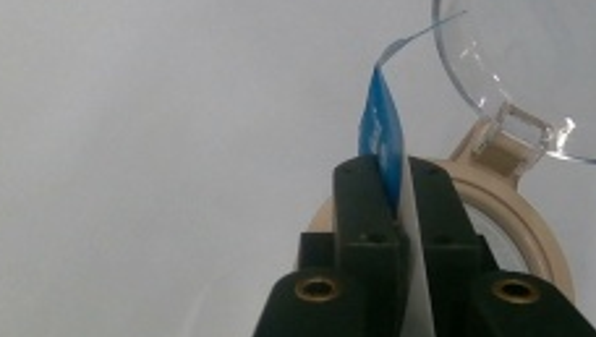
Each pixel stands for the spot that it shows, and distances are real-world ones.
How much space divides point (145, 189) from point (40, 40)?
91mm

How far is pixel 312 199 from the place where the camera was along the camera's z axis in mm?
259

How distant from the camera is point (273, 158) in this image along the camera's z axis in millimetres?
266

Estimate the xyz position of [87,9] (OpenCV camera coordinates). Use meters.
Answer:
(-0.101, -0.077, 0.292)

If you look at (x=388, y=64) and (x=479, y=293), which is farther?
(x=388, y=64)

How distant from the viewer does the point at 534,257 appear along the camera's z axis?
0.519 ft

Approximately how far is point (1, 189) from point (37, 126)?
3.2 cm

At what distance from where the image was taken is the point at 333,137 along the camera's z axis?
10.76 inches

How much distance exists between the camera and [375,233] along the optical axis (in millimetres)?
88

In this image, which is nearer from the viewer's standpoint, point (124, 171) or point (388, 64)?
point (124, 171)

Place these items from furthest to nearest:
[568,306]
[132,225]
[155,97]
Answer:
[155,97], [132,225], [568,306]

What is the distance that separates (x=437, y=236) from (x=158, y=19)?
238 millimetres

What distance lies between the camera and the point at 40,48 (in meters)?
0.281

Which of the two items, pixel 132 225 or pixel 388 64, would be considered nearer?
pixel 132 225

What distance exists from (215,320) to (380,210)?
15.5 cm

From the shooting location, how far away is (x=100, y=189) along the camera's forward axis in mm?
253

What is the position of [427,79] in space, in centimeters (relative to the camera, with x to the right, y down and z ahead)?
(6.7, -4.5, 29.3)

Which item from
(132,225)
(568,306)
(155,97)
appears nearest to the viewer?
(568,306)

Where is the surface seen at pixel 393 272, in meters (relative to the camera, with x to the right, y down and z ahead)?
(0.015, 0.016, 0.084)

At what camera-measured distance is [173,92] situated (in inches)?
10.87

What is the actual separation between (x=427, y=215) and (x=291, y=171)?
0.171 m

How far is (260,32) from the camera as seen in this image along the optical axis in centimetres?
29.5

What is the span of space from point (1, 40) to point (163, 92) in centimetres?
7.8
